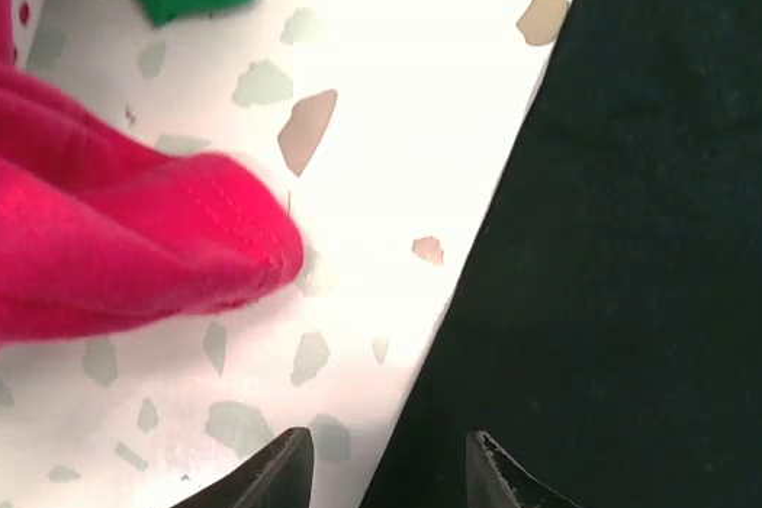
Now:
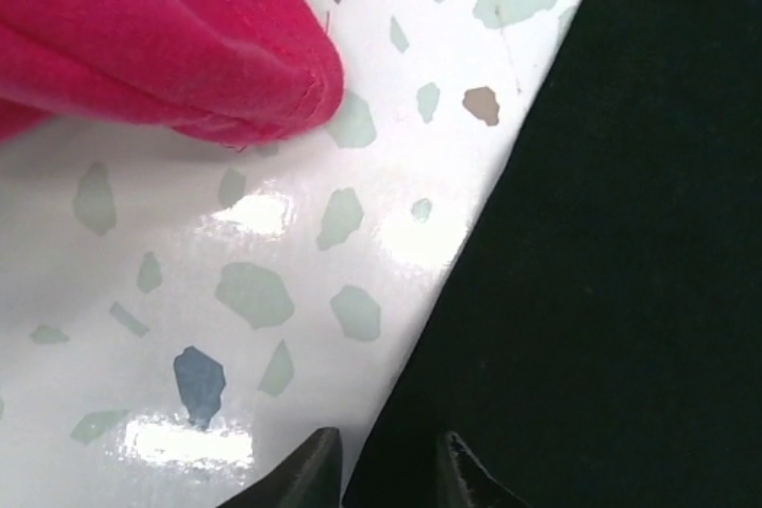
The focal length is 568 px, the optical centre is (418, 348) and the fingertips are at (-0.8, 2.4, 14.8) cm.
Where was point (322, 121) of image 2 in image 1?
[289, 280]
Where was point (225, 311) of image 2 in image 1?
[214, 444]
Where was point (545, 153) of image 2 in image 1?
[486, 287]
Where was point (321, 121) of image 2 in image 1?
[287, 281]
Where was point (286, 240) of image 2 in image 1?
[264, 379]
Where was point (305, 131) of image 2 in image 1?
[274, 289]
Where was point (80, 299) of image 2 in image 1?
[89, 442]
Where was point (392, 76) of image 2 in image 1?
[348, 235]
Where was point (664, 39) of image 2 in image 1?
[584, 184]
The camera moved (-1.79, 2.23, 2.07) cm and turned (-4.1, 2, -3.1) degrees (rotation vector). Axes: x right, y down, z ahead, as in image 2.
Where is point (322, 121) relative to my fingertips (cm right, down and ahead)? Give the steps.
Same point in image 1: (289, 280)
Lens distortion: small
Corrected for the turn = (289, 280) rotated by (4.1, -2, 3.1) degrees = (271, 230)
Shift in y = 230 − 121 = 109 px
Pixels from centre = 230 − 348 = -118 px
Depth = (focal length × move down − pixels from centre × move ahead) ÷ shift = (568 × 2.23 − (-118) × 2.07) ÷ 109 = (1266.64 − (-244.26)) ÷ 109 = 1510.9 ÷ 109 = 13.9 cm
Right of the camera = (x − centre x) × depth ÷ focal length = (322 − 418) × 13.9 ÷ 568 = -2.3 cm
Down from the camera = (y − centre y) × depth ÷ focal length = (121 − 348) × 13.9 ÷ 568 = -5.6 cm
From the fingertips = (right, down, depth) − fingertips = (-2.3, -5.6, 13.9) − (-0.8, 2.4, 14.8) = (-1.5, -8.0, -0.9) cm
Between the fingers? no
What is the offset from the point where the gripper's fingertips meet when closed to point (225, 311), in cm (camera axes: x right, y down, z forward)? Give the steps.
Same point in image 1: (214, 444)
Lens distortion: small
Corrected for the turn = (214, 444) rotated by (4.1, -2, 3.1) degrees = (189, 392)
Shift in y = 392 − 311 = 81 px
Pixels from centre = 392 − 348 = 44 px
Depth = (focal length × move down − pixels from centre × move ahead) ÷ shift = (568 × 2.23 − 44 × 2.07) ÷ 81 = (1266.64 − 91.08) ÷ 81 = 1175.56 ÷ 81 = 14.5 cm
Right of the camera = (x − centre x) × depth ÷ focal length = (225 − 418) × 14.5 ÷ 568 = -4.9 cm
Down from the camera = (y − centre y) × depth ÷ focal length = (311 − 348) × 14.5 ÷ 568 = -0.9 cm
From the fingertips = (right, down, depth) − fingertips = (-4.9, -0.9, 14.5) − (-0.8, 2.4, 14.8) = (-4.1, -3.3, -0.3) cm
Between the fingers? no
